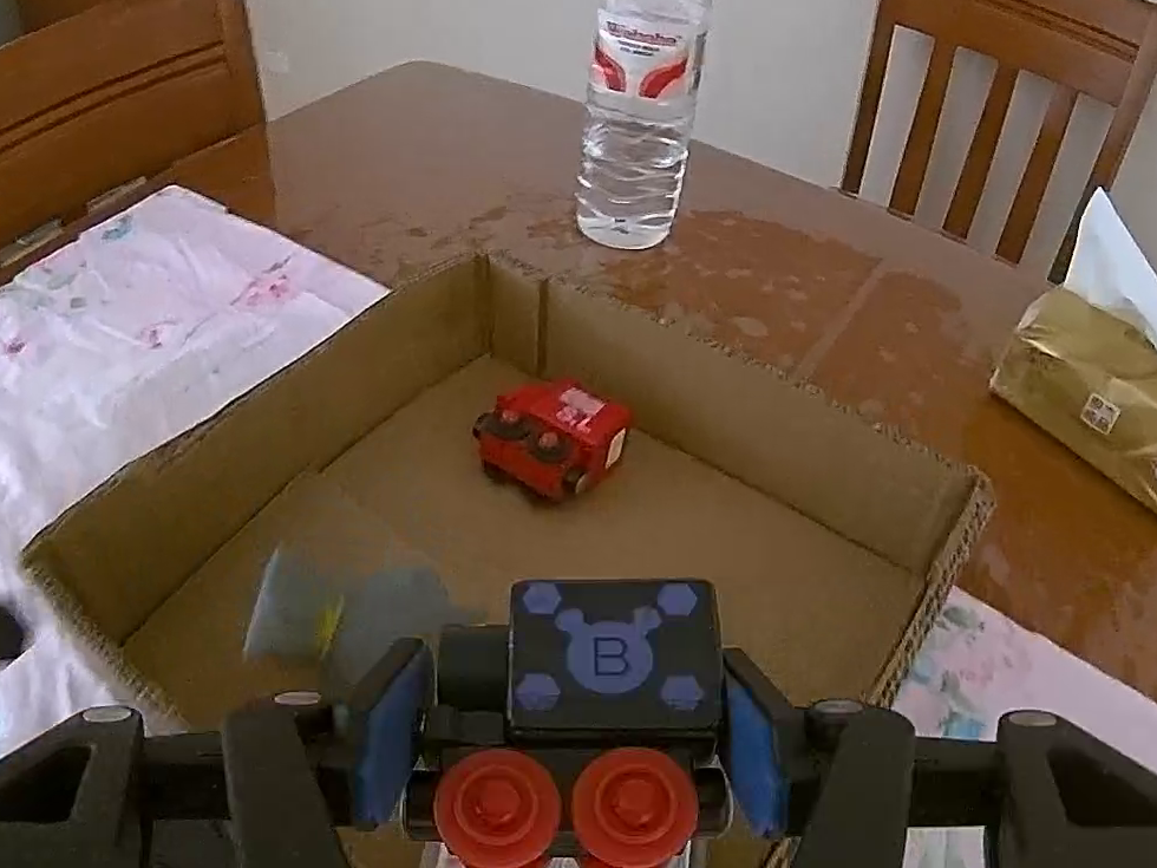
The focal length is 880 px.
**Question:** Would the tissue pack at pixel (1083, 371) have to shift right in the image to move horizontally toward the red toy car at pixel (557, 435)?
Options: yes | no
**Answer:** no

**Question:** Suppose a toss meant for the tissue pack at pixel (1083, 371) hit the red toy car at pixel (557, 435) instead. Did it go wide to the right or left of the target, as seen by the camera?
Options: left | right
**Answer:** left

